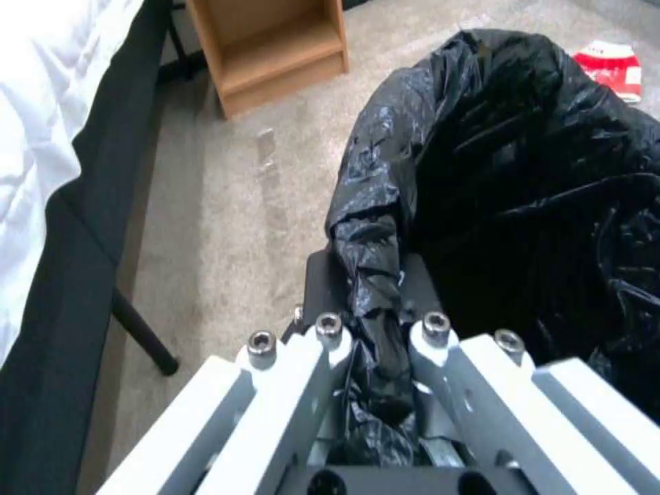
### I want to know how far the spot at <158, 394> is from the camera.
around 56.5 centimeters

### Could you estimate how far the spot at <190, 344> is from the camera?
around 60.7 centimeters

### Which object, the spot at <71, 115> or the spot at <320, 375>, has more distance to the camera?
the spot at <71, 115>

### What's the distance from my viewpoint to the spot at <170, 217>?
around 81.1 centimeters

### If I'm looking through this camera, how far away is the spot at <375, 24>?
around 117.6 centimeters

### Tell me the distance from the viewpoint to the spot at <425, 32>.
around 107.8 centimeters

### Between the spot at <375, 24> and the spot at <158, 394>, what's the distance?
around 108.3 centimeters

